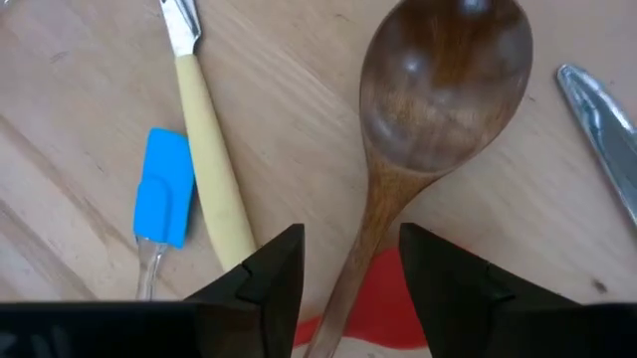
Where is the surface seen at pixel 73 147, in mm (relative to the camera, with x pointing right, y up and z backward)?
(-144, 20, -186)

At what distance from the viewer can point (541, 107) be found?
12.6cm

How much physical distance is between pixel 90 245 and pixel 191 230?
7.4 centimetres

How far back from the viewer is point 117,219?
0.610 feet

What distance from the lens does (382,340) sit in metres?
0.145

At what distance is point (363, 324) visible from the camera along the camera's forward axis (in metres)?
0.145

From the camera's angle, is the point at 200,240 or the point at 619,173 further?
the point at 200,240

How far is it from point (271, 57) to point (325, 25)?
0.029 metres

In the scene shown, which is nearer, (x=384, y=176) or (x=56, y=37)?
(x=384, y=176)

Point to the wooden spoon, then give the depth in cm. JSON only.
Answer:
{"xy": [428, 129], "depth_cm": 12.1}

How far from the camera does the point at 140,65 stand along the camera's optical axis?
0.167 meters

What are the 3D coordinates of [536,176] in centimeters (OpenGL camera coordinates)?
(8.8, 0.2, -13.0)

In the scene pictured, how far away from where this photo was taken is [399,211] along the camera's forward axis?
13.6 cm

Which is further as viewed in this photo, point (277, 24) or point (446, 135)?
point (277, 24)

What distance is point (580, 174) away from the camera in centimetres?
12.6

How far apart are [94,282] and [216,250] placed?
4.06 inches

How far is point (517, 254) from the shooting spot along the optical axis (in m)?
0.136
